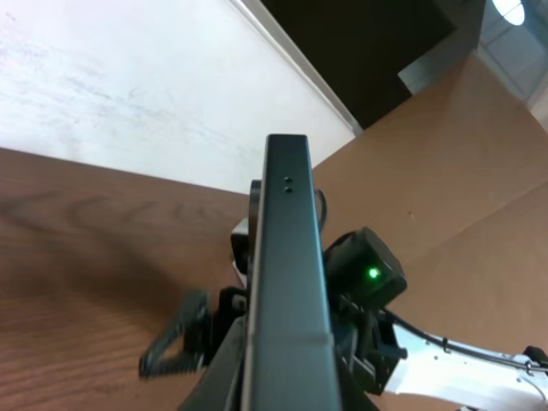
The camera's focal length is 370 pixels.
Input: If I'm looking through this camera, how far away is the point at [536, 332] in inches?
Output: around 36.7 in
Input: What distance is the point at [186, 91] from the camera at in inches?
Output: around 23.8 in
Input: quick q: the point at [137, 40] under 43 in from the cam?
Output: yep
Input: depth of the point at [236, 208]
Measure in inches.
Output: around 40.8 in
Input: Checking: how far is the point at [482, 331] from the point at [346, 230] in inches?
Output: around 18.6 in
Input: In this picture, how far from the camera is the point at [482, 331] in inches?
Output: around 38.9 in
